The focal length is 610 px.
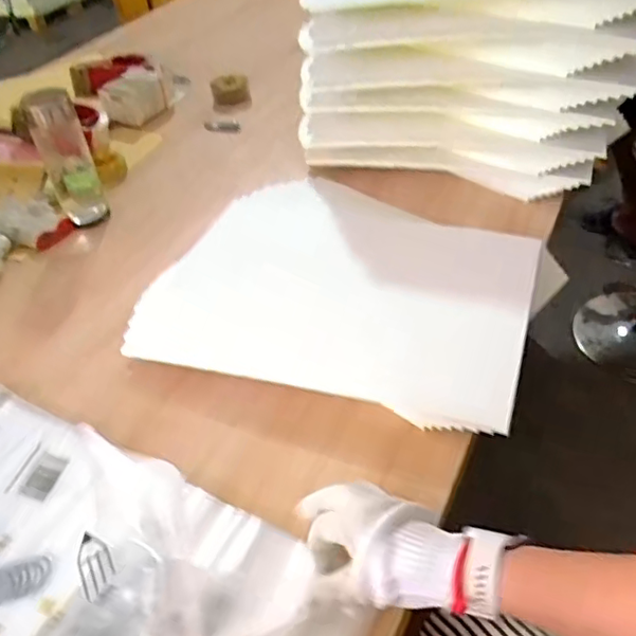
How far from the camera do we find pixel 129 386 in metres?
0.68

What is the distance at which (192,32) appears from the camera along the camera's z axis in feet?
5.51

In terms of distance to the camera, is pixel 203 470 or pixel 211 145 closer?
pixel 203 470

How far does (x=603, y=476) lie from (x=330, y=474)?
58.37 inches

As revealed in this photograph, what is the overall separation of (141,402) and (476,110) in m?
0.58

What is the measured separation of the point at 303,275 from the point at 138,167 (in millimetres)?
438

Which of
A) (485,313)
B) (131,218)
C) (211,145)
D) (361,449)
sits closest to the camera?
(361,449)

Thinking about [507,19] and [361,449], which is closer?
[361,449]

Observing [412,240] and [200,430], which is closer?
[200,430]

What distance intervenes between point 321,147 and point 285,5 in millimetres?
889

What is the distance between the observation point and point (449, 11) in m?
0.77

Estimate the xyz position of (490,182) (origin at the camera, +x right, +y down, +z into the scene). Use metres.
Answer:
(0.257, -0.201, 0.911)

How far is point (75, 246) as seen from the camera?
0.91 metres

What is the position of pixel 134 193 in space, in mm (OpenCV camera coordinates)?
(-299, -204, 1005)

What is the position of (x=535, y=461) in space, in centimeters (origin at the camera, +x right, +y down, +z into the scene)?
(65.4, 43.2, 183.1)

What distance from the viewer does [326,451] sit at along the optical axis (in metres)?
0.59

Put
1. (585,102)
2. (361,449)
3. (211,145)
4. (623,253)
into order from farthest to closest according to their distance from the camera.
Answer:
(623,253) > (211,145) > (585,102) > (361,449)

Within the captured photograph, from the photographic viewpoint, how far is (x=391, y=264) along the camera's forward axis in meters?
0.74

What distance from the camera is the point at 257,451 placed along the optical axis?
0.61 m

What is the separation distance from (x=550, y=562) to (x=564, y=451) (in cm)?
153.6

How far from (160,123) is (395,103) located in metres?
0.55

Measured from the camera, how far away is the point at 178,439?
2.021ft

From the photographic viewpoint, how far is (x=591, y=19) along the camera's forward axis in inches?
28.03
